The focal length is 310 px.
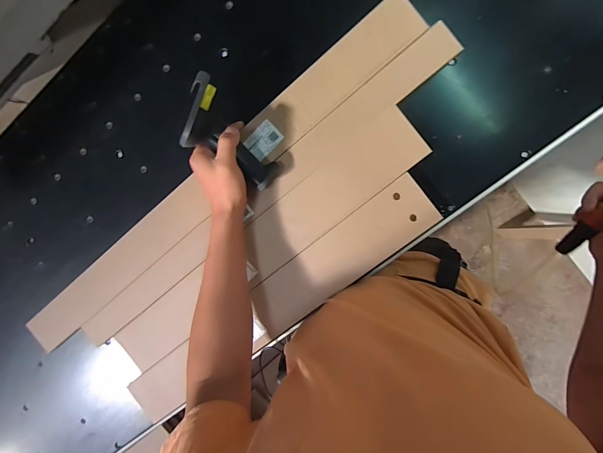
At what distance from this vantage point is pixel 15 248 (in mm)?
596

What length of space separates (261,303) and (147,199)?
0.273 m

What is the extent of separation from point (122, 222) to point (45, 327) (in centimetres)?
25.2

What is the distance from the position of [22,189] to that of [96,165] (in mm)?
164

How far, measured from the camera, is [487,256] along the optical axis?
4.433 feet

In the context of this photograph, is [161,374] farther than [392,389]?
Yes

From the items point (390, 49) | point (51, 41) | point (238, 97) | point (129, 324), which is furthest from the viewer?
point (51, 41)

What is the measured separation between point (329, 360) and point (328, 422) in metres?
0.079

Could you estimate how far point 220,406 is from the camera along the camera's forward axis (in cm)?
36.2

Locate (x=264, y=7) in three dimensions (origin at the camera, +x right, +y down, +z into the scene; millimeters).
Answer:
(-57, -339, 483)

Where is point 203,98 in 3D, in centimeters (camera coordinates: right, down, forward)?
(-12.5, -16.2, 39.8)

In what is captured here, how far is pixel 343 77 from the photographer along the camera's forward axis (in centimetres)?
44.8

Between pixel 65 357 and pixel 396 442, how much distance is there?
68.0cm

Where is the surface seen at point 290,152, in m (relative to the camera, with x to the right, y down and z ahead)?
(-0.016, -0.112, 0.478)

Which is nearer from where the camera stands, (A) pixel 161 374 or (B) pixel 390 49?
(B) pixel 390 49

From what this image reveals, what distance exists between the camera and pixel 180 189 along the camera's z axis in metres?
0.511

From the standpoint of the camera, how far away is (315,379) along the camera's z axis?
0.309m

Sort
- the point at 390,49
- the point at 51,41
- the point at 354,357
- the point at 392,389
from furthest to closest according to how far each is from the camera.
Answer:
the point at 51,41 → the point at 390,49 → the point at 354,357 → the point at 392,389

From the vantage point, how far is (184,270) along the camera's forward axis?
1.795ft

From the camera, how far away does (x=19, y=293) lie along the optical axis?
62.5 centimetres

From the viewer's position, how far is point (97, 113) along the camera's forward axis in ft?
1.726

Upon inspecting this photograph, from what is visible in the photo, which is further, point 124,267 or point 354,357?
point 124,267

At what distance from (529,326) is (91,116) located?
1.747 m
